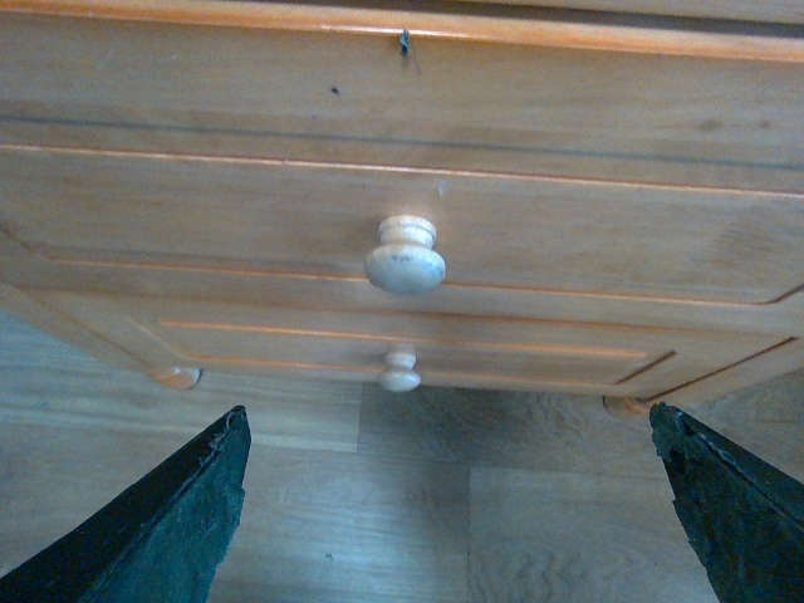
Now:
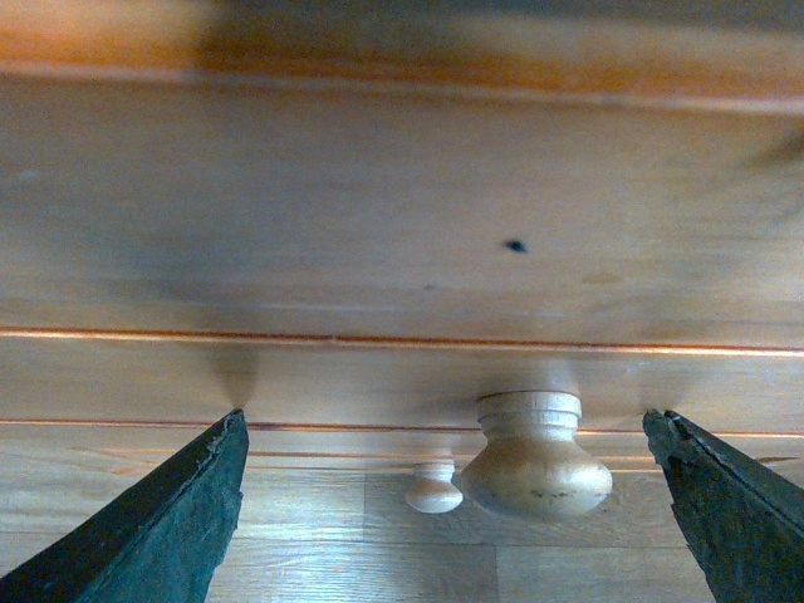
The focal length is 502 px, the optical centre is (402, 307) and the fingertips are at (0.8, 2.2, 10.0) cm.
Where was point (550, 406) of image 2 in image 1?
[412, 223]
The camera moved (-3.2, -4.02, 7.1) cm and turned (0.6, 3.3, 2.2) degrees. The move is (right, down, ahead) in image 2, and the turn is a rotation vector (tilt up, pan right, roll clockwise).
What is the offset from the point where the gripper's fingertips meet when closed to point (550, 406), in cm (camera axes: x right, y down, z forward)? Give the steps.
In image 1: (412, 223)
Lens distortion: small
Without the rotation = (412, 223) rotated by (-0.6, -3.3, -2.2) degrees = (380, 229)
Shift in y = 229 - 406 = -177 px
Pixels from centre = 229 - 307 = -78 px
Depth = (focal length · move down - pixels from centre · move ahead) / shift = (502 · (-4.02) - (-78) · 7.1) / (-177) = (-2018.04 - (-553.8)) / (-177) = -1464.24 / (-177) = 8.3 cm
Right of the camera = (x - centre x) · depth / focal length = (550 - 402) · 8.3 / 502 = 2.4 cm
Down from the camera = (y - centre y) · depth / focal length = (406 - 307) · 8.3 / 502 = 1.6 cm
From the fingertips = (right, down, depth) - fingertips = (2.4, 1.6, 8.3) - (0.8, 2.2, 10.0) = (1.6, -0.6, -1.7) cm
Would the fingertips close on that exact spot? maybe
